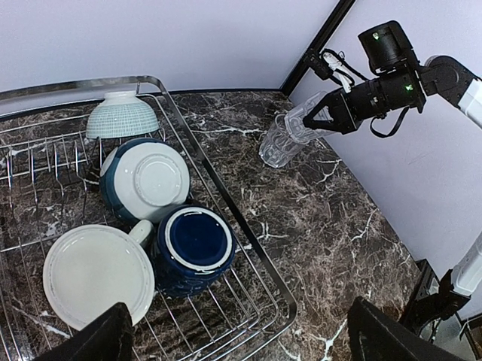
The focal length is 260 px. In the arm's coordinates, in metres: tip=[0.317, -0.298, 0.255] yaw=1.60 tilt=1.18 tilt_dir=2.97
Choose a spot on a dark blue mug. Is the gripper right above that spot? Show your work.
Dark blue mug: at (193, 244)
Going straight down, the gripper lands at: (155, 345)
Error right in the picture ~ 0.011 m
Error up in the picture ~ 0.096 m
Picture right, in the arm's axes = (cos(yaw), sin(yaw)) = (cos(1.60), sin(1.60)) = (-0.029, 1.000)
Picture up, in the arm's axes = (-sin(yaw), cos(yaw)) = (-1.000, -0.029)
Move = error right * picture right + error up * picture up = 0.011 * (-0.029, 1.000) + 0.096 * (-1.000, -0.029) = (-0.096, 0.008) m
Target = tip + move = (0.317, -0.298) + (-0.096, 0.008) = (0.221, -0.290) m
Length of the move = sqrt((-0.096)**2 + 0.008**2) = 0.096 m
Lined up (within 0.02 m)? 0.096 >= 0.02, so no
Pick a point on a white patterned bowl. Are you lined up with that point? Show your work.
White patterned bowl: at (123, 116)
Going straight down, the gripper lands at: (155, 345)
Error right in the picture ~ -0.104 m
Error up in the picture ~ 0.244 m
Picture right, in the arm's axes = (cos(yaw), sin(yaw)) = (cos(1.60), sin(1.60)) = (-0.029, 1.000)
Picture up, in the arm's axes = (-sin(yaw), cos(yaw)) = (-1.000, -0.029)
Move = error right * picture right + error up * picture up = -0.104 * (-0.029, 1.000) + 0.244 * (-1.000, -0.029) = (-0.241, -0.111) m
Target = tip + move = (0.317, -0.298) + (-0.241, -0.111) = (0.076, -0.409) m
Length of the move = sqrt((-0.241)**2 + (-0.111)**2) = 0.265 m
Lined up (within 0.02 m)? 0.265 >= 0.02, so no
